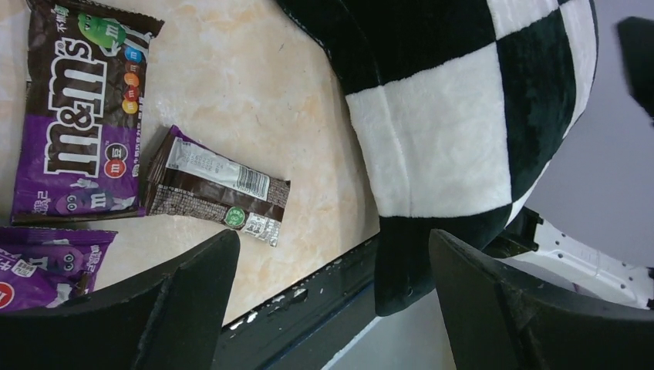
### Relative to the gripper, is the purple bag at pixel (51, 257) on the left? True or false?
true

